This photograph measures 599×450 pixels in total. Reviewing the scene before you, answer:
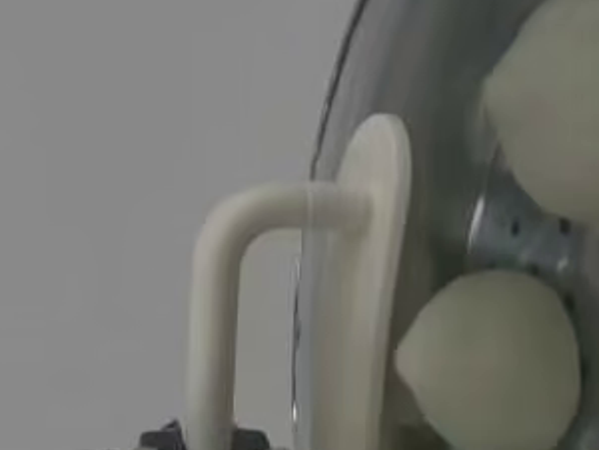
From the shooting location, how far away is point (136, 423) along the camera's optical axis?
48.9 cm

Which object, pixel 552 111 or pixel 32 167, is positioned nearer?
pixel 552 111

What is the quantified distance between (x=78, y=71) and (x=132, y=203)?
96mm

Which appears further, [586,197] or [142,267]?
[142,267]

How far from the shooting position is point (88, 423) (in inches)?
18.96

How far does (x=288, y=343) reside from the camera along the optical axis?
510mm

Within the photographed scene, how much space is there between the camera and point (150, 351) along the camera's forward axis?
1.600 ft

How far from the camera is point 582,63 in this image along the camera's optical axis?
0.196 m

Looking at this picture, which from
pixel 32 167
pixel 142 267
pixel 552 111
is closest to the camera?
pixel 552 111

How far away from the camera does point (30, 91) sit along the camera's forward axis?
0.429 meters

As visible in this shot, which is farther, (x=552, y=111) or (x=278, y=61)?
(x=278, y=61)

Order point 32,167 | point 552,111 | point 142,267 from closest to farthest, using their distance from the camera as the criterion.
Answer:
point 552,111, point 32,167, point 142,267

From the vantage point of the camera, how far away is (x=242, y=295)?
50.4 centimetres

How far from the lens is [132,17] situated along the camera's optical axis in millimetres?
434

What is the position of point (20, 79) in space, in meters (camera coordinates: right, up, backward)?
(-0.188, 0.099, -0.426)

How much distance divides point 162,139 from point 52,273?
0.126 metres

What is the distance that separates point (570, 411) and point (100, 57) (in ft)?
1.134

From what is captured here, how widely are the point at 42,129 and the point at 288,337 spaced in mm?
238

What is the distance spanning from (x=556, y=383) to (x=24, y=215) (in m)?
0.352

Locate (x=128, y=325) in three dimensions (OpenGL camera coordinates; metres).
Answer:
(-0.129, -0.075, -0.481)

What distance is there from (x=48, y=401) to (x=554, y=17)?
1.375 ft

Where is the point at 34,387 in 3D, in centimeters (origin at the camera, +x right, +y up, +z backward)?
(-20.1, -12.3, -46.7)

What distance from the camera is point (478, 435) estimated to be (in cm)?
24.6
